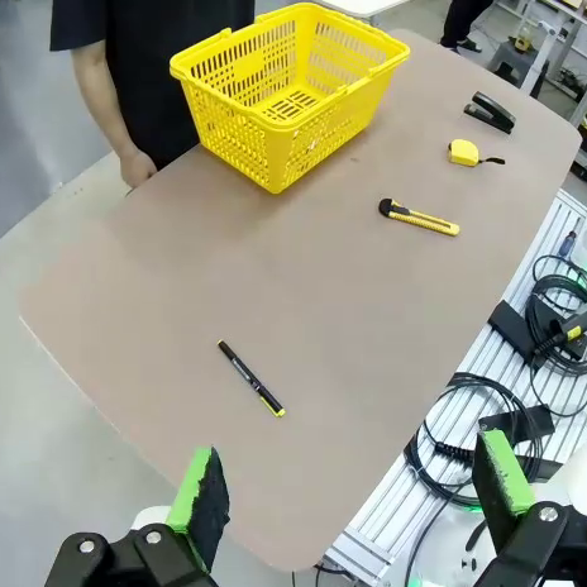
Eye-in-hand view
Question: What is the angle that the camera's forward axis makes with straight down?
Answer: About 29 deg.

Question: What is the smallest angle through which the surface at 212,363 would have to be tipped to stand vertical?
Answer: About 90 deg.

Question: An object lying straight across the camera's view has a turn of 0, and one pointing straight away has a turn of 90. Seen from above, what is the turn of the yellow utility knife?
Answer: About 20 deg.

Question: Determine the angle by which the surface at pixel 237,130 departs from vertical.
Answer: About 8 deg.

